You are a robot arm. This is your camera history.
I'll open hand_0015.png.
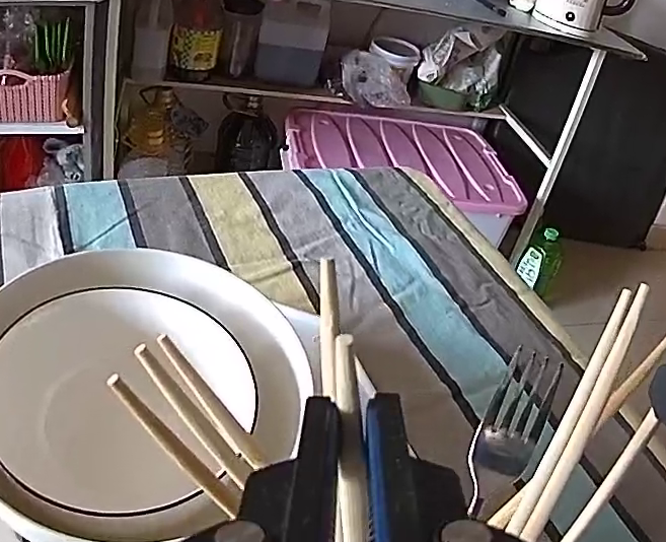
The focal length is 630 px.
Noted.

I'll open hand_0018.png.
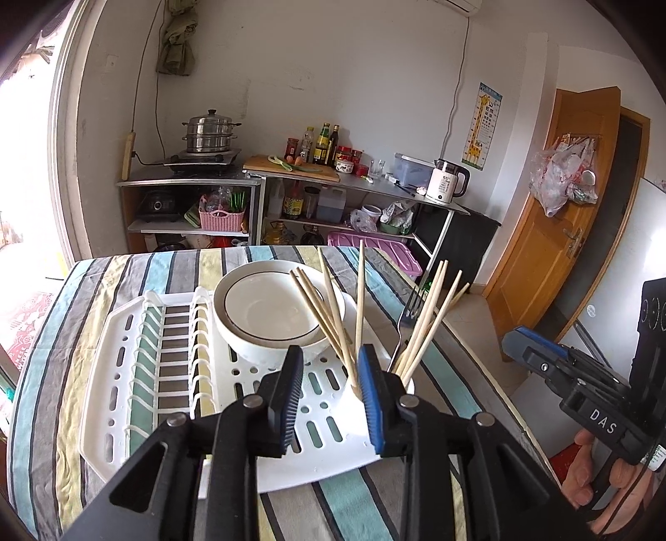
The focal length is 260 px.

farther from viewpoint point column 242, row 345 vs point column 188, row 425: point column 242, row 345
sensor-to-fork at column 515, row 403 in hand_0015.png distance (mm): 376
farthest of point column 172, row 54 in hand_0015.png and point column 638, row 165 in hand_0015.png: point column 638, row 165 in hand_0015.png
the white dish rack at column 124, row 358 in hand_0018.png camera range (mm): 238
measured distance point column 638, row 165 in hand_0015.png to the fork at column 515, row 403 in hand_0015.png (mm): 1669
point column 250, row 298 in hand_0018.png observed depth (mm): 304
